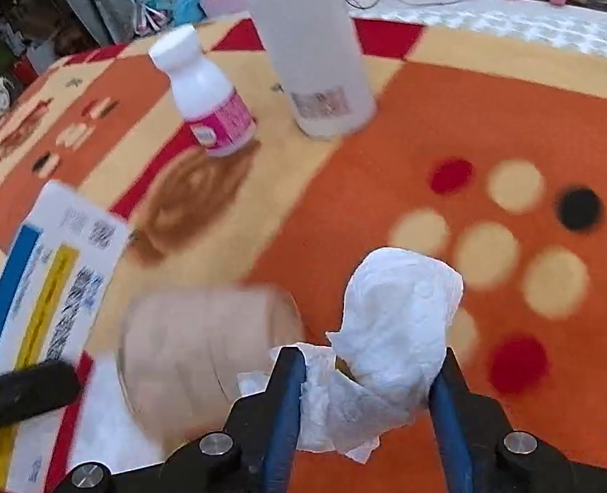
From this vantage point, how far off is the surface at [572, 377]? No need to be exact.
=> 17 centimetres
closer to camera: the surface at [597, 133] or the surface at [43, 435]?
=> The surface at [43, 435]
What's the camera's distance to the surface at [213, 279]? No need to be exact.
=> 28 centimetres
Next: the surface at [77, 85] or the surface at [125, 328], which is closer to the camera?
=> The surface at [125, 328]
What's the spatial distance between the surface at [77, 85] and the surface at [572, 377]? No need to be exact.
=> 78 centimetres
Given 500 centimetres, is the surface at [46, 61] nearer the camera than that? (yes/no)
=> Yes
